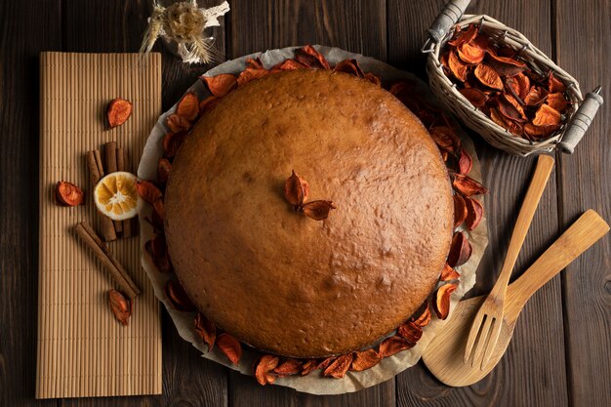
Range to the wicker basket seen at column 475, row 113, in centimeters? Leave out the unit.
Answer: 99.8
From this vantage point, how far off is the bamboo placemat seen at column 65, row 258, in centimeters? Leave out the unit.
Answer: 108.1
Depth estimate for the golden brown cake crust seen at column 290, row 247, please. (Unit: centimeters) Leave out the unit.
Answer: 96.8
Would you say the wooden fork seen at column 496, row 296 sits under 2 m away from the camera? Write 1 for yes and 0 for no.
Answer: 1
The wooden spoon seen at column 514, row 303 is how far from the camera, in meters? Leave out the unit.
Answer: 1.100
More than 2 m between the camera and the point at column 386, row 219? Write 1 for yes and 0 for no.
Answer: 0
